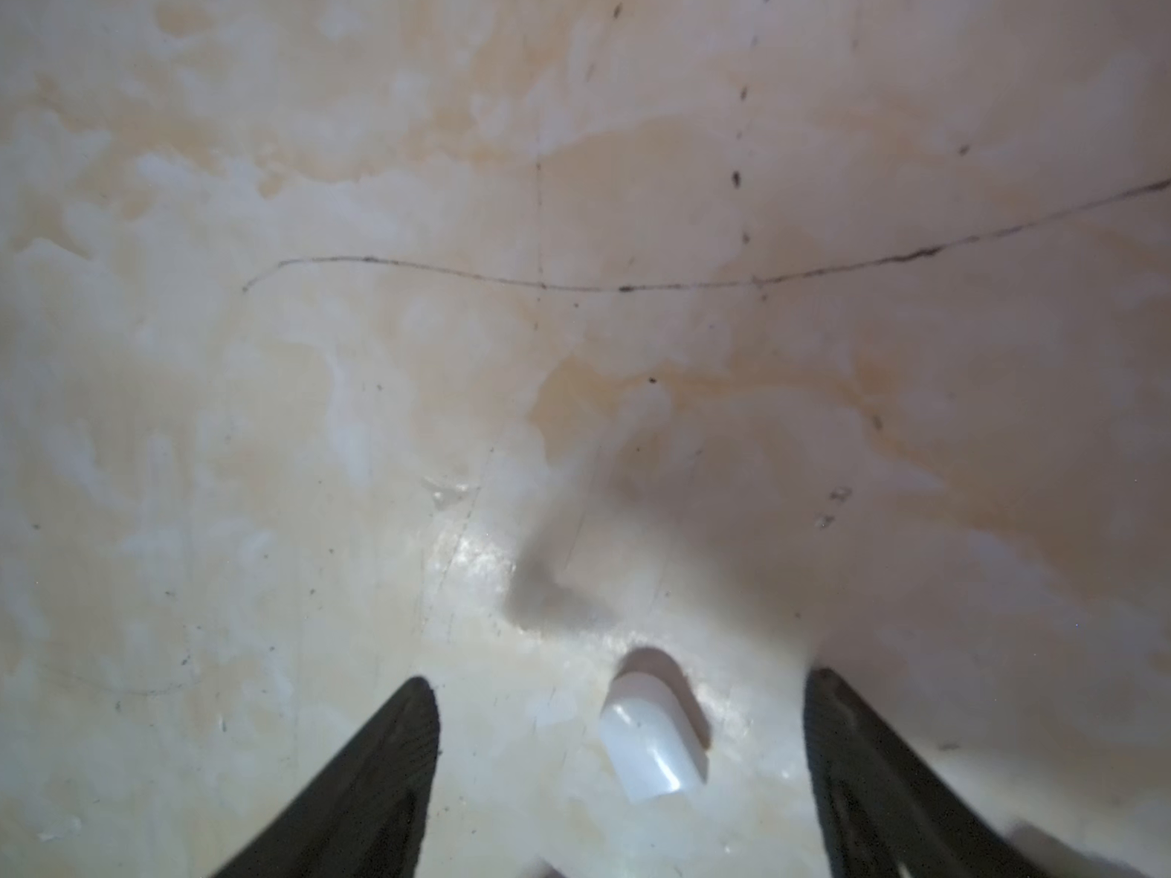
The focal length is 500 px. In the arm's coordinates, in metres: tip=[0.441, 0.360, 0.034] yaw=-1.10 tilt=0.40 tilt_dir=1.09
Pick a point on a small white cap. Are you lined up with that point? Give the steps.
Small white cap: pixel (648, 739)
Where the gripper would land: (632, 667)
Error right in the picture ≈ 0.004 m
Error up in the picture ≈ -0.011 m
Picture right, in the arm's axes = (cos(yaw), sin(yaw)) = (cos(-1.10), sin(-1.10)) = (0.454, -0.891)
Picture up, in the arm's axes = (-sin(yaw), cos(yaw)) = (0.891, 0.454)
Move = error right * picture right + error up * picture up = 0.004 * (0.454, -0.891) + (-0.011) * (0.891, 0.454) = (-0.008, -0.009) m
Goal = tip + move = (0.441, 0.360) + (-0.008, -0.009) = (0.433, 0.351) m
Length of the move = sqrt((-0.008)^2 + (-0.009)^2) = 0.012 m
Lined up (within 0.02 m)? 0.012 < 0.02, so yes
